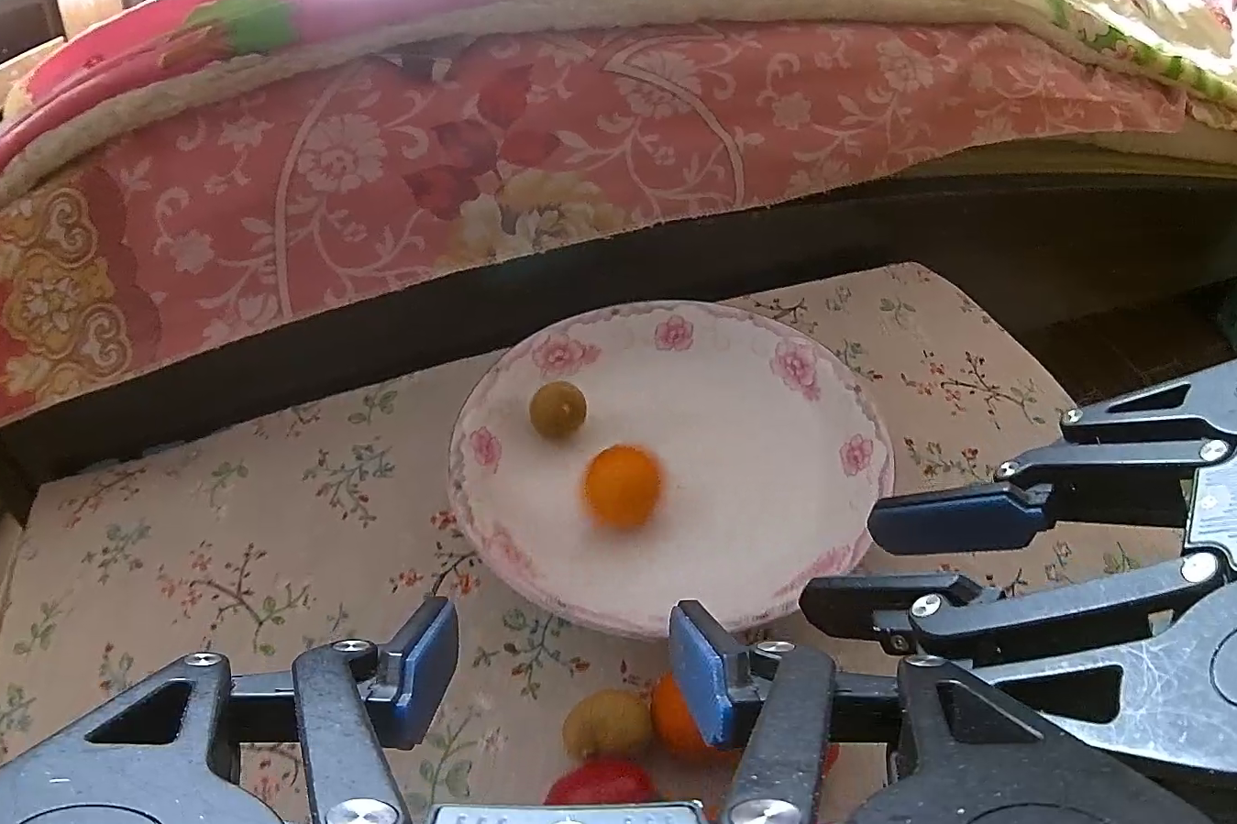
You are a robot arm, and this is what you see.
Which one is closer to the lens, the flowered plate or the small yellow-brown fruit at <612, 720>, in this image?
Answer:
In the comparison between the flowered plate and the small yellow-brown fruit at <612, 720>, the closer to the camera is the small yellow-brown fruit.
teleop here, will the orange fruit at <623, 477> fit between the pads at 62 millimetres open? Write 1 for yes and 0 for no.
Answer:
1
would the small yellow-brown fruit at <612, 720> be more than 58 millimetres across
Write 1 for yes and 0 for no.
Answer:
0
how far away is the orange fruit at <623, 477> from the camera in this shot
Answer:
Along the camera's viewing axis, the orange fruit at <623, 477> is 268 millimetres out.
